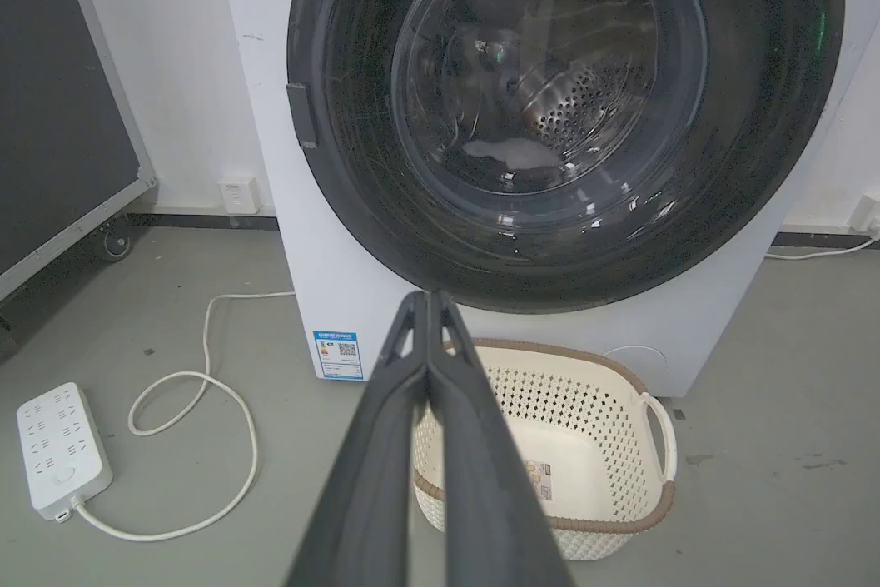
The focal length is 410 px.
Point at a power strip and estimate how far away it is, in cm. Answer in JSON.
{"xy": [67, 469], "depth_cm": 56.9}
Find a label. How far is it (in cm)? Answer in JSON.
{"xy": [338, 344], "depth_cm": 64.2}
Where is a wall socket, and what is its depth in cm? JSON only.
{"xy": [238, 190], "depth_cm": 111.2}
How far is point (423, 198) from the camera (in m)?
0.478
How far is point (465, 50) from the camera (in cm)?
41.4
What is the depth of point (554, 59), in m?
0.409
